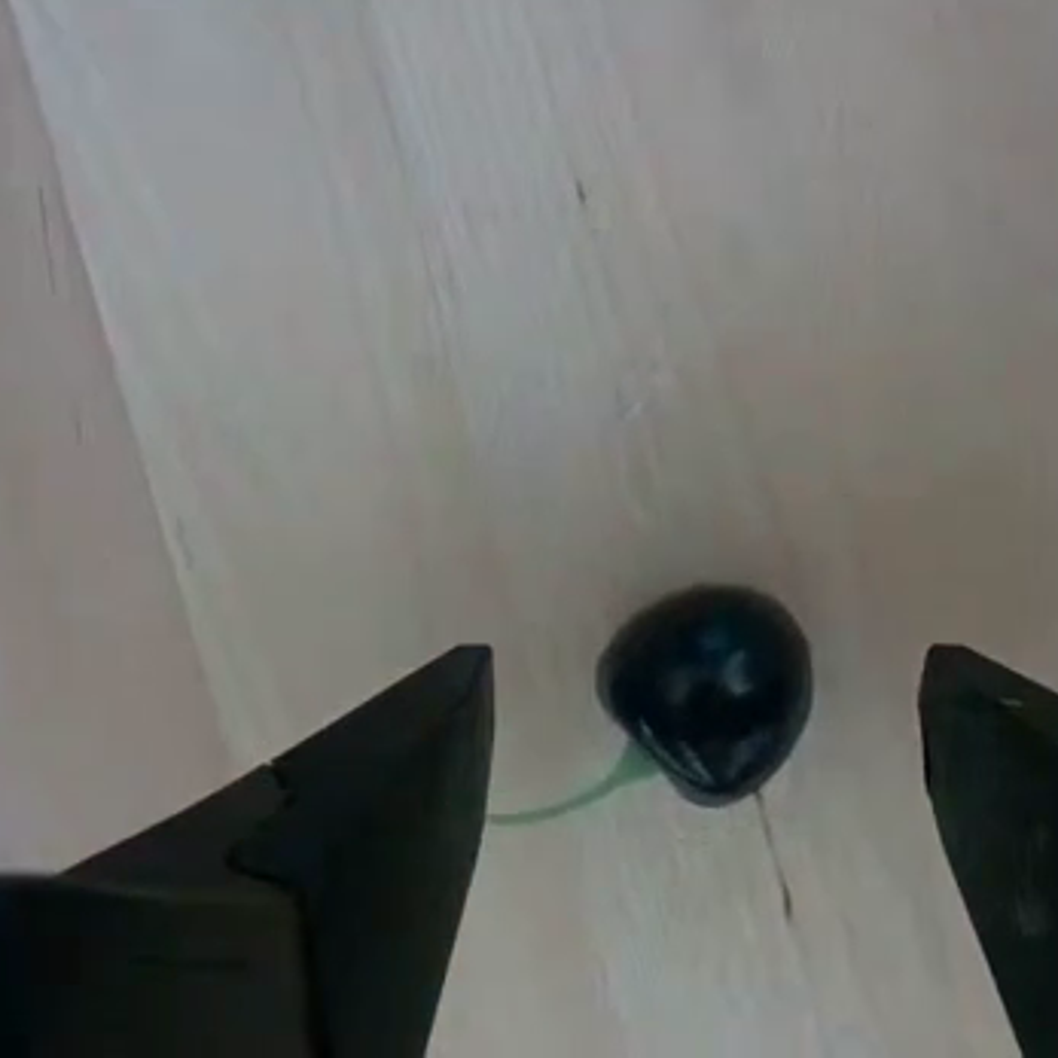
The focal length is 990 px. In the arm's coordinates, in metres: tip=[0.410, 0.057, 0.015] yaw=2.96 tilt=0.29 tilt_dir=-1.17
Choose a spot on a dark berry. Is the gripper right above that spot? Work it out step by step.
Dark berry: pixel (705, 693)
Going straight down, the gripper lands at: (715, 691)
Error right in the picture ≈ -0.001 m
Error up in the picture ≈ 0.000 m
Picture right, in the arm's axes = (cos(yaw), sin(yaw)) = (cos(2.96), sin(2.96)) = (-0.984, 0.181)
Picture up, in the arm's axes = (-sin(yaw), cos(yaw)) = (-0.181, -0.984)
Move = error right · picture right + error up · picture up = -0.001 · (-0.984, 0.181) + 0.000 · (-0.181, -0.984) = (0.001, 0.000) m
Target = tip + move = (0.410, 0.057) + (0.001, 0.000) = (0.411, 0.057) m
Distance to move = √(0.001² + 0.000²) = 0.001 m
Lined up (within 0.02 m)? 0.001 < 0.02, so yes
